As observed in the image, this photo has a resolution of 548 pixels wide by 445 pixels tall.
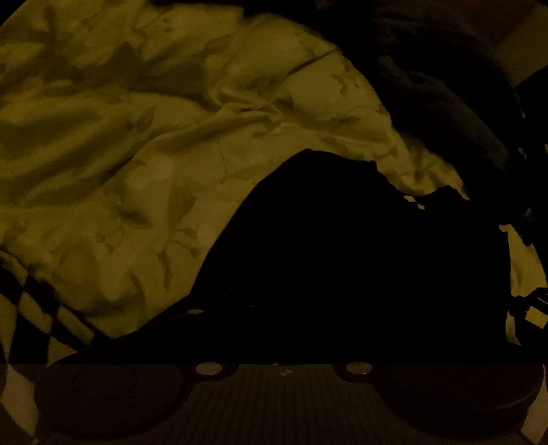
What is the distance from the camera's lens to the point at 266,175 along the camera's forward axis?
244 millimetres

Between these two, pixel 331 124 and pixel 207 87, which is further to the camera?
pixel 331 124

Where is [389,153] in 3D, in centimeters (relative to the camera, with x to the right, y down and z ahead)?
(15.5, -11.3, 33.3)

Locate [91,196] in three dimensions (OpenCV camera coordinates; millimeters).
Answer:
(-192, -37, 209)

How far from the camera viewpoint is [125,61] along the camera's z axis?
0.622ft

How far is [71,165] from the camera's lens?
19.1 centimetres

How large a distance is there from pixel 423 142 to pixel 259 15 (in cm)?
32.0

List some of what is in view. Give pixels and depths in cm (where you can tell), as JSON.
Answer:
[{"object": "checkered cloth", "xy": [31, 308]}, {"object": "pale floral bedcover", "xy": [137, 171], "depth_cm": 21.6}, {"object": "black garment", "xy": [360, 246]}]

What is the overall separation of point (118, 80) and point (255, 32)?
175mm

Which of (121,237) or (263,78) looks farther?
(263,78)

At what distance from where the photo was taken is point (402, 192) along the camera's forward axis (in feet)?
1.083

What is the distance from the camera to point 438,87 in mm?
308

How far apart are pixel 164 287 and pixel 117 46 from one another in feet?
0.838

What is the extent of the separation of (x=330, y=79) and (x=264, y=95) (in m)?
0.102

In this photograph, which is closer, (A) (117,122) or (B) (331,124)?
(A) (117,122)

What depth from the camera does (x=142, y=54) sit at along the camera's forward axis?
0.194 meters

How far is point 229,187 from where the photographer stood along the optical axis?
0.226 meters

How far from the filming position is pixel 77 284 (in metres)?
0.172
